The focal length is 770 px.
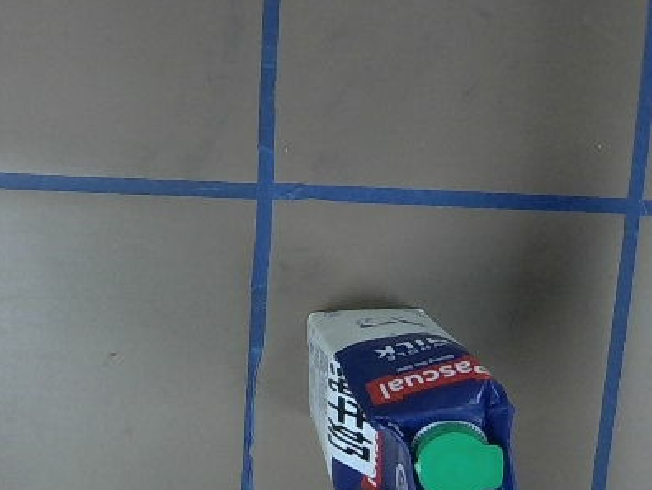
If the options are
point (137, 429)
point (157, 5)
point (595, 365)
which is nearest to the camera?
point (157, 5)

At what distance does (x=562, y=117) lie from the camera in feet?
1.642

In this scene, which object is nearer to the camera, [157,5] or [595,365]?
[157,5]

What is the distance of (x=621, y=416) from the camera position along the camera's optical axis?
1.745 feet

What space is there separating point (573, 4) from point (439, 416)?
0.296 m

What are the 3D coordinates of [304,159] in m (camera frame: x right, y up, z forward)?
(-0.014, 0.054, 0.484)

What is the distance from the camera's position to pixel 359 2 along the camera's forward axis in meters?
0.476

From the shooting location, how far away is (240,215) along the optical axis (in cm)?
48.4

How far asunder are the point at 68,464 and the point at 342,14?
0.337 m

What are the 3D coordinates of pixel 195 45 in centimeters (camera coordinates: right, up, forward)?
(-8.0, 12.2, 46.7)

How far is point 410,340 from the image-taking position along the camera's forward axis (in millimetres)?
379

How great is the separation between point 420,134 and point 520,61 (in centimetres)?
7.6

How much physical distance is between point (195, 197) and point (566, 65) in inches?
9.67

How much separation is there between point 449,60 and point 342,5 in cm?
7.4

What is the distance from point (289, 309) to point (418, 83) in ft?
0.535

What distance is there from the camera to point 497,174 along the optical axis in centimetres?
50.0

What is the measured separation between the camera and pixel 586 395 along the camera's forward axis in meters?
0.527

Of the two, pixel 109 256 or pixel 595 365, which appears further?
pixel 595 365

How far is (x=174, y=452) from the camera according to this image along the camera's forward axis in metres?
0.497

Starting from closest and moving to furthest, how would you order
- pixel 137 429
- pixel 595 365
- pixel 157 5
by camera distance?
pixel 157 5
pixel 137 429
pixel 595 365

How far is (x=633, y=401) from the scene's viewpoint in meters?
0.531

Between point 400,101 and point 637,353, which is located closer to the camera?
point 400,101

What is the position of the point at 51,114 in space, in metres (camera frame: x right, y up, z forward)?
(-0.168, 0.080, 0.462)
